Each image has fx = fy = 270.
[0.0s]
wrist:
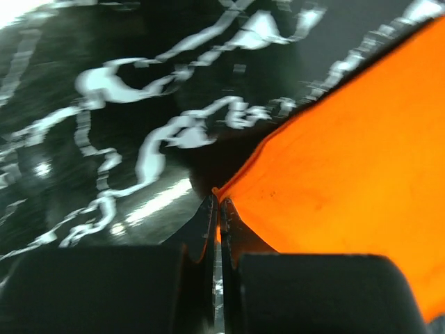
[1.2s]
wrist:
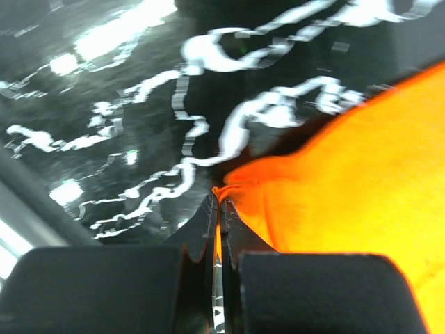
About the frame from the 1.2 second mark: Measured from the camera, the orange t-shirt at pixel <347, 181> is 160 mm away.
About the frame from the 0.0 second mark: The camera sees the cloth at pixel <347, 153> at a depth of 188 mm.
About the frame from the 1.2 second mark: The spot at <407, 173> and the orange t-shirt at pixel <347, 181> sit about 34 mm from each other.
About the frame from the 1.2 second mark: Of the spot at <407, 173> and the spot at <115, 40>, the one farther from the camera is the spot at <407, 173>.
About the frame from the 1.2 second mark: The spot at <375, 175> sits 158 mm from the camera.
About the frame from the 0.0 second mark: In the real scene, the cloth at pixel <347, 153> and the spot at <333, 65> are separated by 62 mm, point to point.
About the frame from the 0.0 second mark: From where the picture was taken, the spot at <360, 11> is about 146 mm away.
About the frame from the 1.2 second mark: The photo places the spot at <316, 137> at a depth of 154 mm.
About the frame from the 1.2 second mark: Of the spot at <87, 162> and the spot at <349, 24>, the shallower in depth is the spot at <349, 24>.
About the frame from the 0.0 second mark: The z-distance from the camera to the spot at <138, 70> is 123 mm.
